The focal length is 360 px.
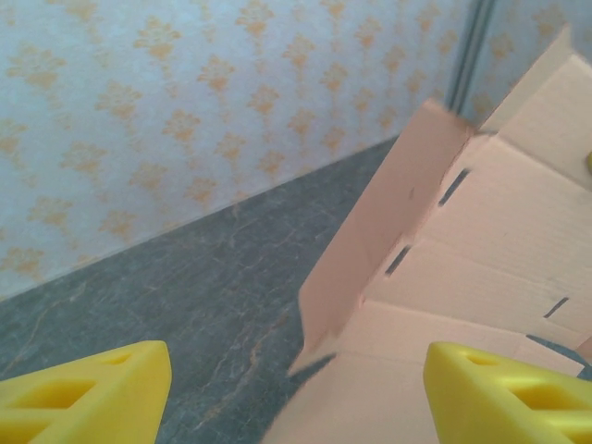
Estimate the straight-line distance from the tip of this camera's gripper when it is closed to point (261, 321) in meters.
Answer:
0.410

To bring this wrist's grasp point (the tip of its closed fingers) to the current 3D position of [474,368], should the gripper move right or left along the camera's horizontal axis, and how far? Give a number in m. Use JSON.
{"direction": "right", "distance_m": 0.036}

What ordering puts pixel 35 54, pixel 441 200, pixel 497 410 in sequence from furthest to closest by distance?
pixel 35 54 > pixel 441 200 > pixel 497 410

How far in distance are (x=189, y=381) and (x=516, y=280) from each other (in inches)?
14.73

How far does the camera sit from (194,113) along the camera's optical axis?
0.553 meters

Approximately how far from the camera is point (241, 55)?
539 mm

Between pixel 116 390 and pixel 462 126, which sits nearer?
pixel 116 390

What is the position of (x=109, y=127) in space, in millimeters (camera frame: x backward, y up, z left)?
(-500, 132, 251)

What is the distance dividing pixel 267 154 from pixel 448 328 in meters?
0.507

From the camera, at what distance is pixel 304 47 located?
587mm

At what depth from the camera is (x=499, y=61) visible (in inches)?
29.44

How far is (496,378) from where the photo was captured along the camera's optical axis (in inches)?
2.73

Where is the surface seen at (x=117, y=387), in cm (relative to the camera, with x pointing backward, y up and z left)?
(-6.9, -3.1, 3.3)

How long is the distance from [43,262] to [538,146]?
2.109 feet

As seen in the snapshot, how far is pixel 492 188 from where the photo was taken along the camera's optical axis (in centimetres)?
16.9

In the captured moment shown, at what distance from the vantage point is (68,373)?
0.237 feet

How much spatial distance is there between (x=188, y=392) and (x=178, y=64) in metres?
0.427

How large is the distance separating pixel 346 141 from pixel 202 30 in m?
0.370

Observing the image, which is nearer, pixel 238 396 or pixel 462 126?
pixel 462 126

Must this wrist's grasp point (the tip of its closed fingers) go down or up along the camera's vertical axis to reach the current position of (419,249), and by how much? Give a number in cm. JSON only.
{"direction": "up", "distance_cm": 2.1}

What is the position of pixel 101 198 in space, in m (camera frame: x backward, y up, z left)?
(-0.551, 0.037, 0.290)

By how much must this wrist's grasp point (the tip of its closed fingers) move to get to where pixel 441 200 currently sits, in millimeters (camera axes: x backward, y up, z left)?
(-75, 45, -69)

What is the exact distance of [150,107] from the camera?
1.685 ft

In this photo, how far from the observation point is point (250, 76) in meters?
0.566

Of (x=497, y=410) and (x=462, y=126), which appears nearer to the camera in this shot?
(x=497, y=410)

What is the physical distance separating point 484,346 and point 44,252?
596 mm

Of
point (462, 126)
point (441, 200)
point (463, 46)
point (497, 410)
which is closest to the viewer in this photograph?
point (497, 410)
